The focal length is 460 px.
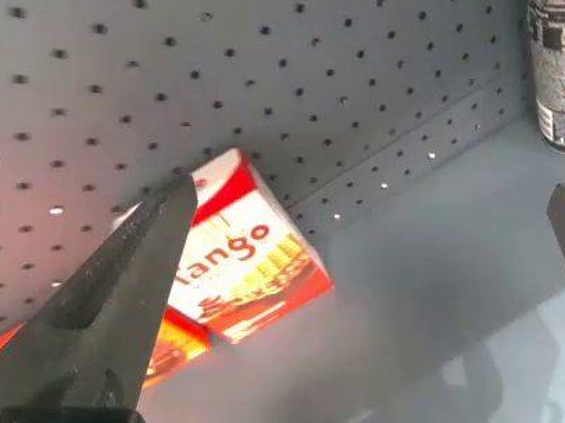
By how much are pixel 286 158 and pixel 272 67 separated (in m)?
0.076

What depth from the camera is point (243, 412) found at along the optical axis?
35.5cm

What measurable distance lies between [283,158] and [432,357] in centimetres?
18.4

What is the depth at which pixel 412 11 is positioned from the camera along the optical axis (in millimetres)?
307

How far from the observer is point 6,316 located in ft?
1.188

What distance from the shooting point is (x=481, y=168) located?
390mm

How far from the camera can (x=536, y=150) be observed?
1.232ft

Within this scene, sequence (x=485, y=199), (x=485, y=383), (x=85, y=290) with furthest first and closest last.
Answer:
(x=485, y=199)
(x=485, y=383)
(x=85, y=290)

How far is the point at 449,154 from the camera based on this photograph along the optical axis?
1.326 feet

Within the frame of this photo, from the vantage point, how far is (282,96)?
319mm

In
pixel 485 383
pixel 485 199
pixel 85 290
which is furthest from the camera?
pixel 485 199

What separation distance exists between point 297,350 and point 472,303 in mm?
142

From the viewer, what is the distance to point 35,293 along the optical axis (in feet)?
1.169

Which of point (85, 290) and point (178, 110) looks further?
point (178, 110)

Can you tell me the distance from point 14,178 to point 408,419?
29.3cm

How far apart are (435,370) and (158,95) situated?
0.260 metres

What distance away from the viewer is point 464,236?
1.177ft

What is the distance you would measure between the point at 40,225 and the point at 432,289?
281mm

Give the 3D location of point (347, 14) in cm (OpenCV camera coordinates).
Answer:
(4.3, -12.8, 29.5)

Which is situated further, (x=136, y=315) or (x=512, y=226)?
(x=512, y=226)

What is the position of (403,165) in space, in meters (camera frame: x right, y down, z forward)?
(0.108, -0.041, 0.397)

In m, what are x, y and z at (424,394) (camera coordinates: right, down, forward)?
(0.097, 0.126, 0.301)

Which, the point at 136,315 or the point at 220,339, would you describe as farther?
the point at 220,339
